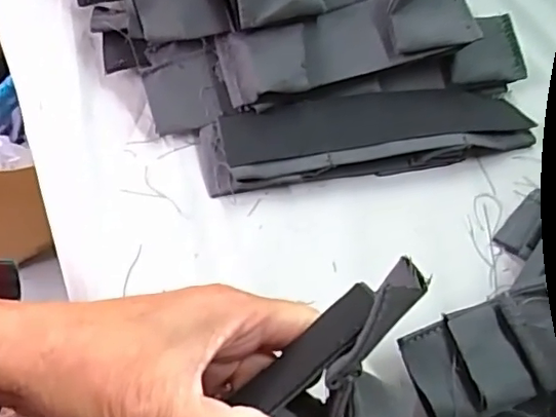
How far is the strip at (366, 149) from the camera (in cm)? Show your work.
Edge pixels: (198, 159), (528, 117)
Real size ≈ 19.7 cm
Size in the image = sqrt((528 - 198)^2 + (159 - 117)^2) = 333 px
Focal length ≈ 590 px
Depth = focal length * real size / size in the image = 590 * 19.7 / 333 = 34.9 cm
